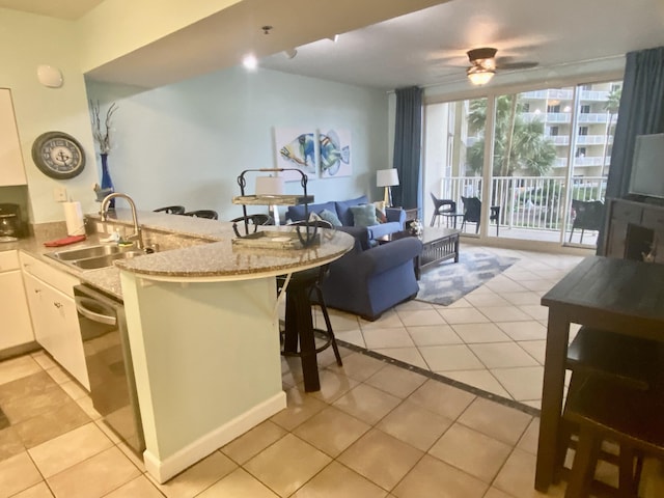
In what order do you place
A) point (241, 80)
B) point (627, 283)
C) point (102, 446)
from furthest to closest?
point (241, 80)
point (102, 446)
point (627, 283)

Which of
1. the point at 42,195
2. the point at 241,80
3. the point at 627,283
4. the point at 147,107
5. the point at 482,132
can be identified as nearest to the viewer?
the point at 627,283

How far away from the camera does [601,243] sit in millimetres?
4973

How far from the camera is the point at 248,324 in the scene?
2055mm

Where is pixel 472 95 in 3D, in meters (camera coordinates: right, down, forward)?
(2.16, -2.35, 6.21)

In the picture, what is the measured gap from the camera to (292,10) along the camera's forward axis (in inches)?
76.9

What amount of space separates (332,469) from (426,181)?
6023 millimetres

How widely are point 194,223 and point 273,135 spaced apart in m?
2.88

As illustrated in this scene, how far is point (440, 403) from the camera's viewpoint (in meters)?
2.31

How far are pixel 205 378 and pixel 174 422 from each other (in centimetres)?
22

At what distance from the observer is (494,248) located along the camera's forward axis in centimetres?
622

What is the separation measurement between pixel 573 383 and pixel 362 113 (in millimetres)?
5636

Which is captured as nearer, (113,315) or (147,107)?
(113,315)

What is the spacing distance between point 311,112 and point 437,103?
2.27 meters

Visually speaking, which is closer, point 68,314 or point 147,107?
point 68,314

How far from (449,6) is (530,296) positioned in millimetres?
2754

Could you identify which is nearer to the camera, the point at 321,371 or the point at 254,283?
the point at 254,283

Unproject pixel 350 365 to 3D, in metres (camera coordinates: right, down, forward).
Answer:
(0.12, 0.80, 2.75)

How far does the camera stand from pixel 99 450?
6.57 feet

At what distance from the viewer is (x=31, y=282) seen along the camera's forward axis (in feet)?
9.20

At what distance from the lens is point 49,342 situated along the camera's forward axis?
2770 millimetres

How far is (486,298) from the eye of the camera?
4.01 m

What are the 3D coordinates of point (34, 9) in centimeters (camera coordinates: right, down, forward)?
(-206, -166, 280)
